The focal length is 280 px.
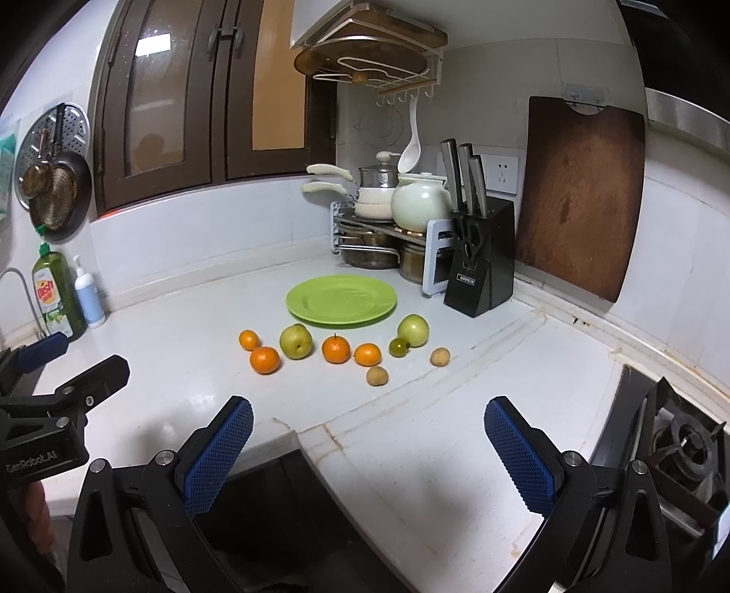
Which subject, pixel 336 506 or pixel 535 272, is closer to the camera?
pixel 336 506

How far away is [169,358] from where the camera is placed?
0.384 meters

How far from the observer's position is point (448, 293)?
0.563 meters

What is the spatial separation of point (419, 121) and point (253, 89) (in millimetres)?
502

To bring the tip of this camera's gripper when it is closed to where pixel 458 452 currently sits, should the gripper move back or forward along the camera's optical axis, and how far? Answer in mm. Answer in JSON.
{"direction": "forward", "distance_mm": 138}

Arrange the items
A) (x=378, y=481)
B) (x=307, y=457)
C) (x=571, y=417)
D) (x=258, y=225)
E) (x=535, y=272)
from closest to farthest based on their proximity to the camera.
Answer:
1. (x=378, y=481)
2. (x=307, y=457)
3. (x=571, y=417)
4. (x=535, y=272)
5. (x=258, y=225)

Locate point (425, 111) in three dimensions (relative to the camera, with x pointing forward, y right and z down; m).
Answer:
(0.643, 0.161, -0.578)

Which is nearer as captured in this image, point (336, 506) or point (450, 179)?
point (336, 506)

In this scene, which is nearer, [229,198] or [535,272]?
[535,272]

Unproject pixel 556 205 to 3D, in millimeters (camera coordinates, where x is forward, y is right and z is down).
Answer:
(447, 380, -220)

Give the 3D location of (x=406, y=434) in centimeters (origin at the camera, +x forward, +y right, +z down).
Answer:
(29.1, 4.1, 13.5)

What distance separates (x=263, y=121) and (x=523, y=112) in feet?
2.292

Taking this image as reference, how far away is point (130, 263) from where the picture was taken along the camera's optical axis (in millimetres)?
531

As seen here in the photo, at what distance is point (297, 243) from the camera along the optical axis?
806mm

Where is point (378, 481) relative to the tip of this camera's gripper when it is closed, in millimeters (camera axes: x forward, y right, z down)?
(109, 8, 127)

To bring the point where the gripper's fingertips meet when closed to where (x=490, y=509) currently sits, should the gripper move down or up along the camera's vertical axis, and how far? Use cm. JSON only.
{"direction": "down", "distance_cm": 14.9}

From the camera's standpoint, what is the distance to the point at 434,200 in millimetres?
532

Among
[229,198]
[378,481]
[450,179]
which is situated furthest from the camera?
[229,198]

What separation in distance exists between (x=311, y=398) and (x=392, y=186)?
0.570m

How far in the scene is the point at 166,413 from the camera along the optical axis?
284 mm

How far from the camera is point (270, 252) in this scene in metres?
0.758

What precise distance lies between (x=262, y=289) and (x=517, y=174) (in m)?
0.651

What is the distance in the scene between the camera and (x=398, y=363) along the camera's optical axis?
405 millimetres

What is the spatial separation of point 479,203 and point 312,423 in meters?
0.417

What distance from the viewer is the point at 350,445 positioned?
0.277 metres

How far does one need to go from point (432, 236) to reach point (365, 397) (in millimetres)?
340

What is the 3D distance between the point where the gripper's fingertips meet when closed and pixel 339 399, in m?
0.224
